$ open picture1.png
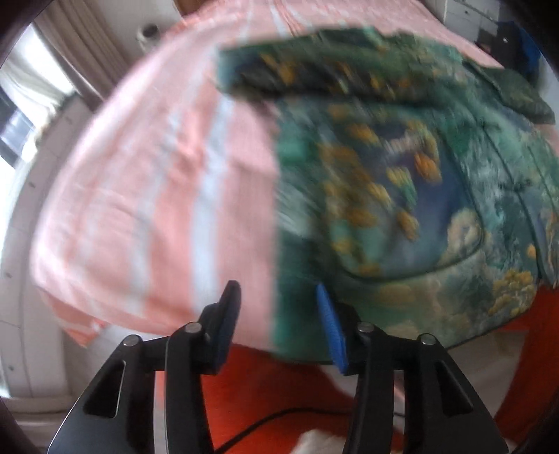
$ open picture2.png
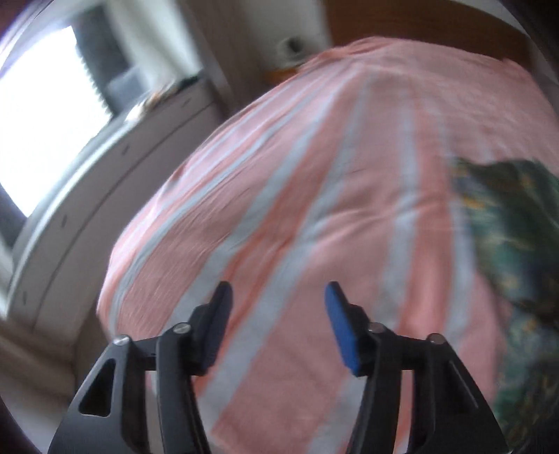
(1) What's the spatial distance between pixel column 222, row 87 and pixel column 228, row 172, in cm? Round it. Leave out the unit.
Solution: 130
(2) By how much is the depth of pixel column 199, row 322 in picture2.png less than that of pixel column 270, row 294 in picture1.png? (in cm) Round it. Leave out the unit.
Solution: 7
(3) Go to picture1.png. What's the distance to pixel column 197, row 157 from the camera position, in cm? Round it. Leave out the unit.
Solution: 21
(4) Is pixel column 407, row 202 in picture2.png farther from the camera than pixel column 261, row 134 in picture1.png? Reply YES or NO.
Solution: YES.
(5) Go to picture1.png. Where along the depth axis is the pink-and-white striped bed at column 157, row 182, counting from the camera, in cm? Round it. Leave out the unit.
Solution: 21
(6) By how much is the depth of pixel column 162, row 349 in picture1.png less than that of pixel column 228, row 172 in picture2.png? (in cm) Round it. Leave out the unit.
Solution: 31
